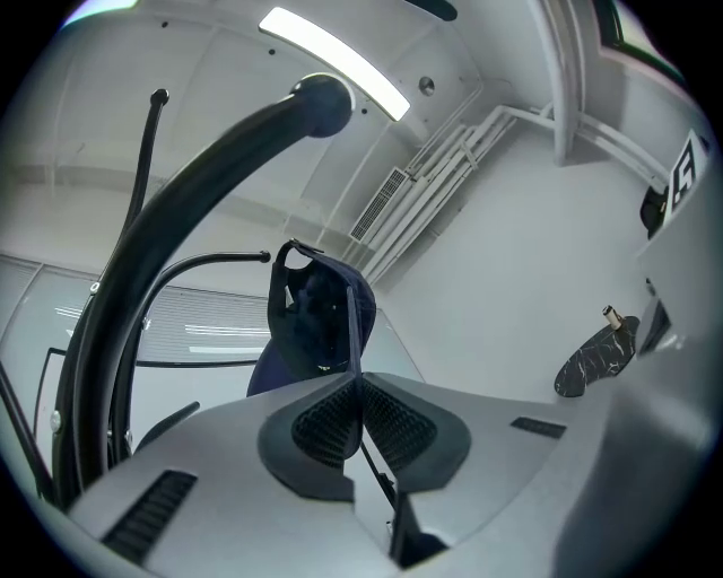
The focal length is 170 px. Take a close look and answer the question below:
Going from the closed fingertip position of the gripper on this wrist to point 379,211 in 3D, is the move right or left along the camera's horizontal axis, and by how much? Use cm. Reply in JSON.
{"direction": "right", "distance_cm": 18.3}

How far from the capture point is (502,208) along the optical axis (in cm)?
149.6

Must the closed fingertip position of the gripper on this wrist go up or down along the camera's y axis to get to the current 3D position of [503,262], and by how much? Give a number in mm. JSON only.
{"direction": "up", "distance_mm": 320}

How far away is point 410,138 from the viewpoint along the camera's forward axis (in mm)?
1590

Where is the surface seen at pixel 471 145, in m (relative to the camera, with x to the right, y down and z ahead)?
(1.162, -1.516, 1.297)

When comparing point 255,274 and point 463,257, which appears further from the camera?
point 463,257

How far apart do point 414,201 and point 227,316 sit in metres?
2.04

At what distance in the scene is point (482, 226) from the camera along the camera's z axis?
1.66m

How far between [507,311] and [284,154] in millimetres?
2719

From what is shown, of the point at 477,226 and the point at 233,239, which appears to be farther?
the point at 477,226

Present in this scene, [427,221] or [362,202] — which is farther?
[362,202]

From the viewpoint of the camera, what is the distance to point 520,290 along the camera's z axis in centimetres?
130.7

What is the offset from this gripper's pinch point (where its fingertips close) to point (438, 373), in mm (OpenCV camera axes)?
(879, 927, 1635)

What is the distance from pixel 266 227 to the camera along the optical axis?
1.90 metres

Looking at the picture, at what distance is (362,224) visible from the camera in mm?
1860

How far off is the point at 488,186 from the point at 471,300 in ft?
4.66

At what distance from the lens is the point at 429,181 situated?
1.62 m

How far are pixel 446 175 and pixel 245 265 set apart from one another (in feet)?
7.18

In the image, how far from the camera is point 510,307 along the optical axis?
4.450 ft

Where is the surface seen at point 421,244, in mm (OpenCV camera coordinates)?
(831, -604, 2239)

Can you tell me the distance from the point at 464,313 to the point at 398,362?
90.8 centimetres

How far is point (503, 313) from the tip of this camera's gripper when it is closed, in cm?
190.6

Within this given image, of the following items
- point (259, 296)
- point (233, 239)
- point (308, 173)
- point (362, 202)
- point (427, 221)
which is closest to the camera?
point (259, 296)

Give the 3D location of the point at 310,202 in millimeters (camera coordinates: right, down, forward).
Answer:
(-618, -1030, 1880)

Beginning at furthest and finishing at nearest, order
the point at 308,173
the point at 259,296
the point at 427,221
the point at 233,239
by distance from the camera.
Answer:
the point at 427,221 → the point at 308,173 → the point at 233,239 → the point at 259,296

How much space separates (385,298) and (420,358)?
98.3cm

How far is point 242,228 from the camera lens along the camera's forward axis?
162.0 cm
